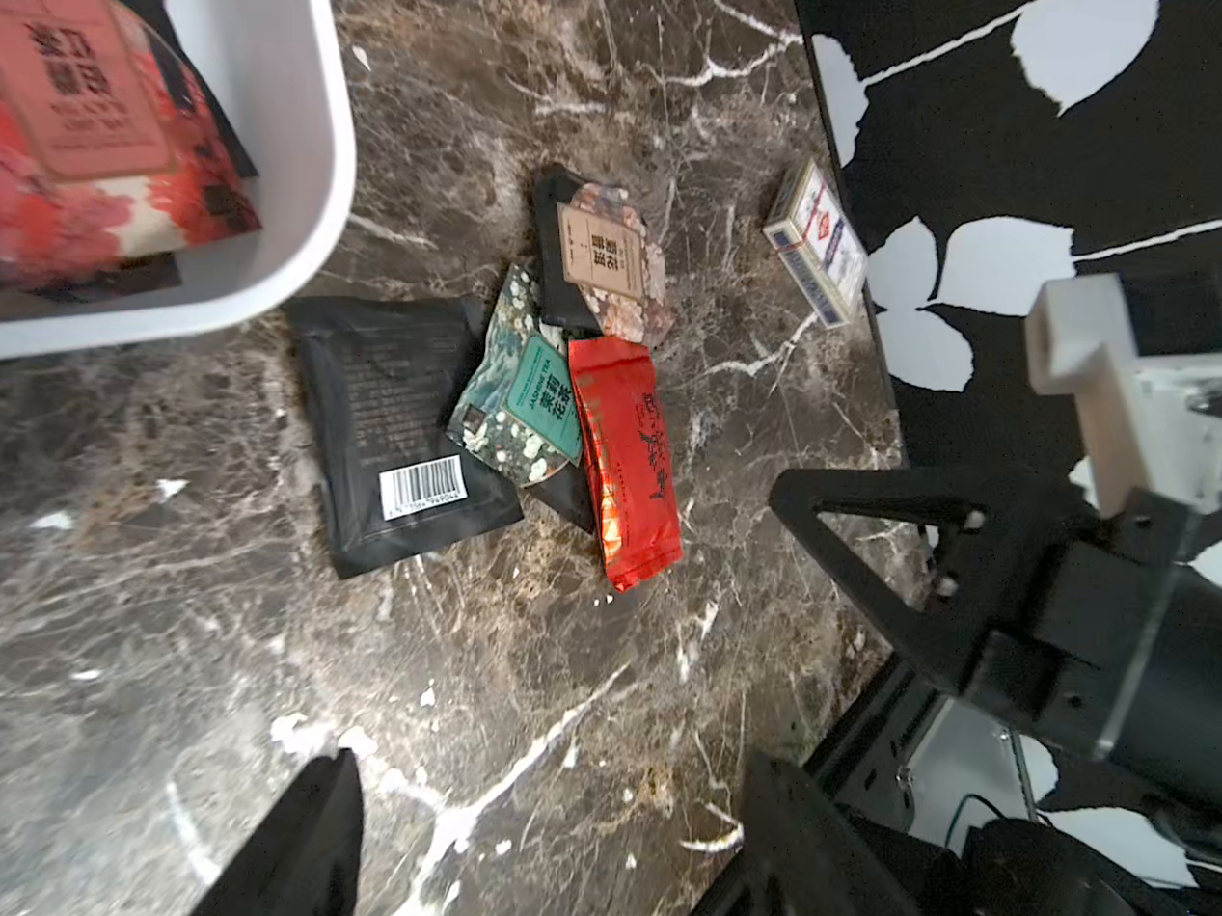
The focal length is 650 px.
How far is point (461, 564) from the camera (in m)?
0.25
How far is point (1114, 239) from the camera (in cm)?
44.7
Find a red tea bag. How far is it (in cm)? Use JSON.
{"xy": [613, 370], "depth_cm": 29.9}
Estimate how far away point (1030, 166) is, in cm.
46.9
